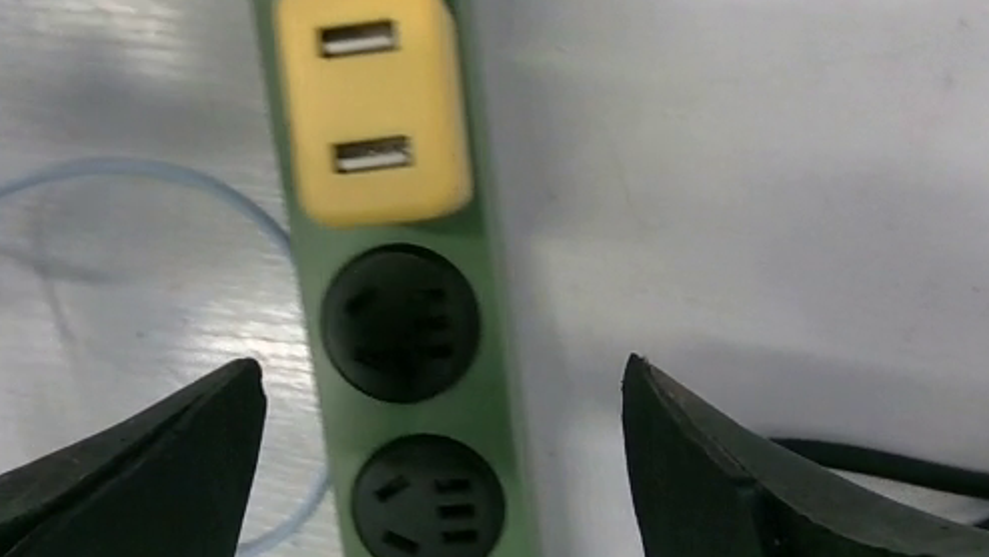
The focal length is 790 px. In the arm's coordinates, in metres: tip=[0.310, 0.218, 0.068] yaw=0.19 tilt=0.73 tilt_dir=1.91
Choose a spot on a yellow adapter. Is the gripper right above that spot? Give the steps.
Yellow adapter: at (375, 97)
Spot straight below the gripper: (459, 346)
Offset right in the image ≈ -0.005 m
Offset up in the image ≈ 0.051 m
Image right, in the arm's axes = (cos(yaw), sin(yaw)) = (cos(0.19), sin(0.19)) = (0.982, 0.189)
Image up, in the arm's axes = (-sin(yaw), cos(yaw)) = (-0.189, 0.982)
Move = offset right · image right + offset up · image up = -0.005 · (0.982, 0.189) + 0.051 · (-0.189, 0.982) = (-0.015, 0.049) m
Goal = tip + move = (0.310, 0.218) + (-0.015, 0.049) = (0.295, 0.267) m
Distance to move = √((-0.015)² + 0.049²) = 0.051 m
Lined up (within 0.02 m)? 0.051 ≥ 0.02, so no
